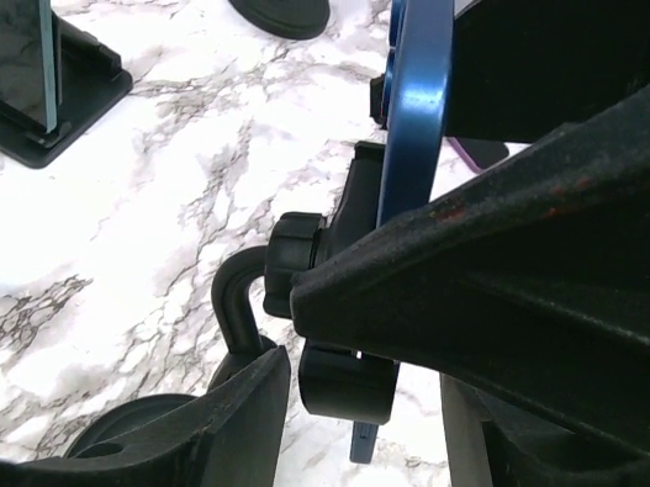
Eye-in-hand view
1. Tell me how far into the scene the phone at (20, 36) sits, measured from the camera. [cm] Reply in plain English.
The phone at (20, 36) sits 27.6 centimetres from the camera.
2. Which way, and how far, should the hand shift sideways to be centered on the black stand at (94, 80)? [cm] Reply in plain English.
The lateral shift required before the jaws line up with the black stand at (94, 80) is 21.6 centimetres to the left.
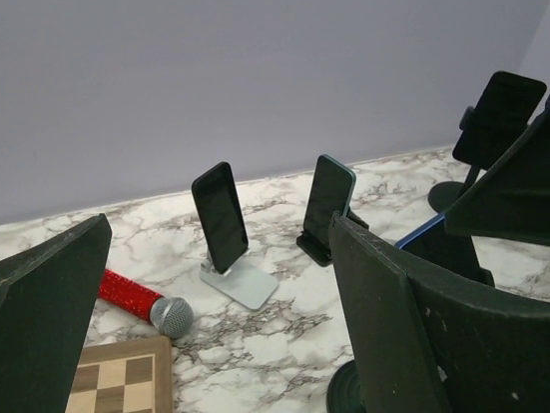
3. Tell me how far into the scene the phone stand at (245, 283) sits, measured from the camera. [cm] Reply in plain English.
The phone stand at (245, 283) sits 57.6 centimetres from the camera.
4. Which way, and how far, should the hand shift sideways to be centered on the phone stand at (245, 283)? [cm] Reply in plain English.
The lateral shift required before the jaws line up with the phone stand at (245, 283) is 2.1 centimetres to the right.
